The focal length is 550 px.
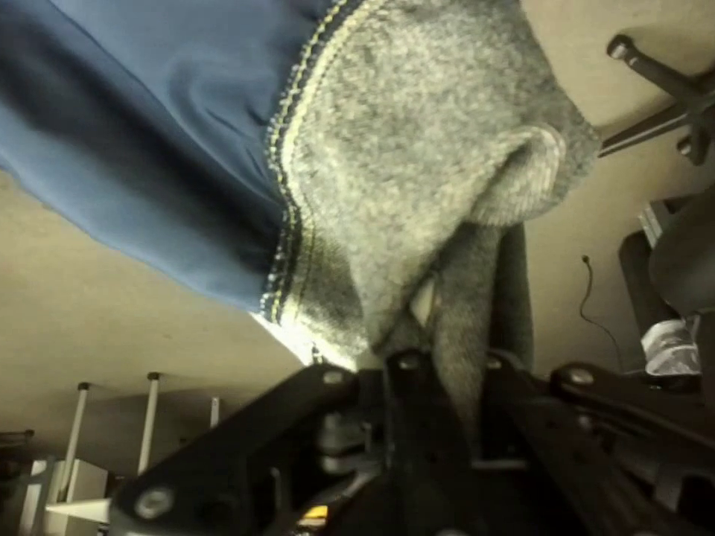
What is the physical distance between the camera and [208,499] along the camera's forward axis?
0.279 ft

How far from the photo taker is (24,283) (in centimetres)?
241.1

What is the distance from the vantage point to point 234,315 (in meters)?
2.755

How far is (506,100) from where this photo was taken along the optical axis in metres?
0.135

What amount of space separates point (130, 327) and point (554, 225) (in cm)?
212.5

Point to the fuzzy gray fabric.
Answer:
(386, 141)

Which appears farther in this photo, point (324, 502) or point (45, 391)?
point (45, 391)

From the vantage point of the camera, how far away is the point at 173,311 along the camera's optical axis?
8.854ft

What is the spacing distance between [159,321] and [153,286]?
0.364 m

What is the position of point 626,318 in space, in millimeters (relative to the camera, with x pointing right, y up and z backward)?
(1305, -246, -2784)

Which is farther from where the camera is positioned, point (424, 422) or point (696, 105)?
point (696, 105)

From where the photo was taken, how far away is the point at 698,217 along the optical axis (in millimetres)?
1338

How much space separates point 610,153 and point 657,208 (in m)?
0.366

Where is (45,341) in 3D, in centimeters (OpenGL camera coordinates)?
(-172.5, -40.7, -289.8)

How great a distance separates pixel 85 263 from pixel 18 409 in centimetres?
211.6

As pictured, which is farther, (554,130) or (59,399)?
(59,399)

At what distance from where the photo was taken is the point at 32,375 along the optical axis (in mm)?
3251

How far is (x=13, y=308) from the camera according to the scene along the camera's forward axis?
2.580m

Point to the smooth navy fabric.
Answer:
(155, 97)
